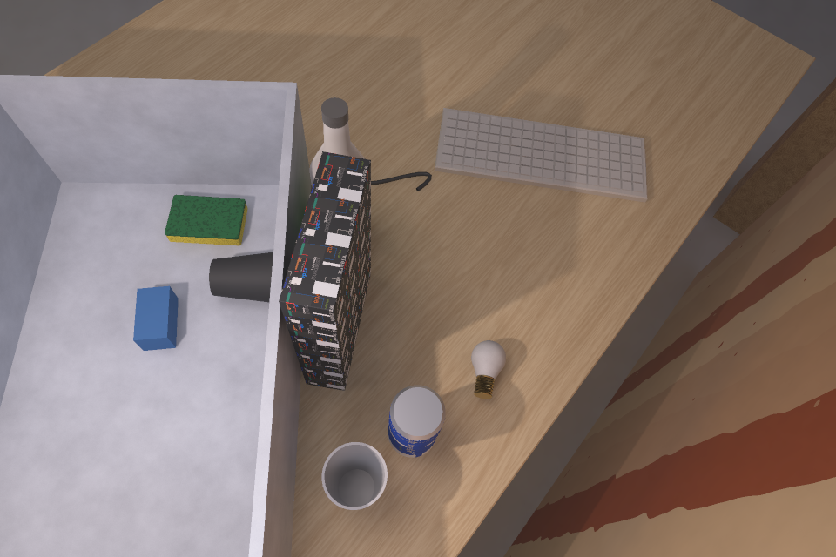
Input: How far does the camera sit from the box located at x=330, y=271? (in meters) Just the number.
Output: 0.605
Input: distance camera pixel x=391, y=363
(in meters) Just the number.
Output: 0.864
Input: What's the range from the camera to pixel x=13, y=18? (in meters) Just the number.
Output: 2.128
